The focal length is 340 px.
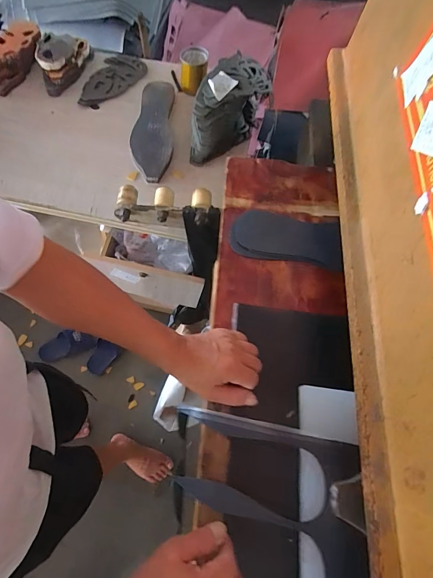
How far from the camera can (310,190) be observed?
68.2cm

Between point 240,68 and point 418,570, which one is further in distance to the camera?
point 240,68

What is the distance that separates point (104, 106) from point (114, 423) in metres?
1.089

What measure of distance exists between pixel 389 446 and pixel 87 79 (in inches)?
43.92

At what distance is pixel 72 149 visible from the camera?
859 mm

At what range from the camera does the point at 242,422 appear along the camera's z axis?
476 mm

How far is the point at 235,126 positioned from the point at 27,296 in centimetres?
70.2

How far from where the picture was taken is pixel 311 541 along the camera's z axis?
0.440 metres

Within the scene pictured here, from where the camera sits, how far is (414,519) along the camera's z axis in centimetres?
37.3

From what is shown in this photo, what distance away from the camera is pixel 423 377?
0.385 m

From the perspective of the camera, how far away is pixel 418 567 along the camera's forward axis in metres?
0.361

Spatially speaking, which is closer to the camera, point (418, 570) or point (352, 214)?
point (418, 570)

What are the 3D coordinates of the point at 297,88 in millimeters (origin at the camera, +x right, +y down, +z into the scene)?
(338, -889, 1575)

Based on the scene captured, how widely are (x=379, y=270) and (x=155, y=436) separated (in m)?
1.087

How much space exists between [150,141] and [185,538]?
0.818m

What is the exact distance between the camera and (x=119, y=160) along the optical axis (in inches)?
32.93

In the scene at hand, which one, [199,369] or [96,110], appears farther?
[96,110]

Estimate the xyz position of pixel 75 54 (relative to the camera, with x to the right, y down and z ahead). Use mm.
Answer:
(-409, -670, 922)

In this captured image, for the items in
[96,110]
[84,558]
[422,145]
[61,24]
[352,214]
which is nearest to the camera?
[422,145]

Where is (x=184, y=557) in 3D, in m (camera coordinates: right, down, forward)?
(-0.038, 0.287, 0.370)

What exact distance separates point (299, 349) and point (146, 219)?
0.389 m

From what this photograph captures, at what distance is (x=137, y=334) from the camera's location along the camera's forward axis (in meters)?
0.430

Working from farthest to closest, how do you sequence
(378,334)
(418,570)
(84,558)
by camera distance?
(84,558) → (378,334) → (418,570)
